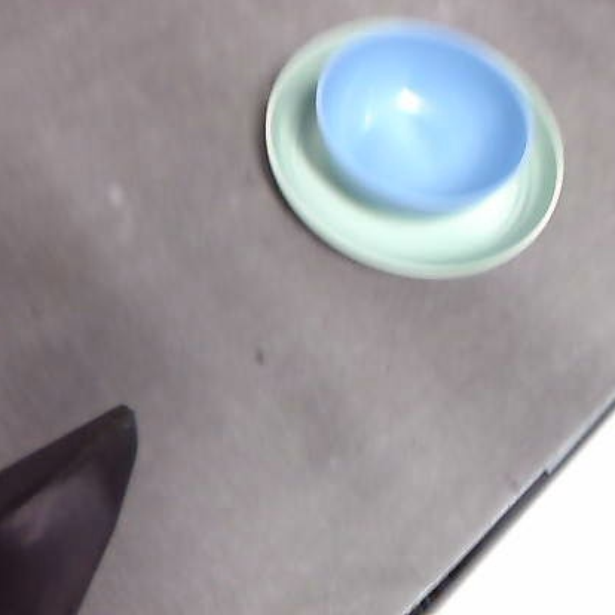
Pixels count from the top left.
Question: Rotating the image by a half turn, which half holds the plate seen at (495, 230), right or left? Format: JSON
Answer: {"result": "left"}

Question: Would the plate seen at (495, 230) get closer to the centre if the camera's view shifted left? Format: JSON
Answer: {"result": "no"}

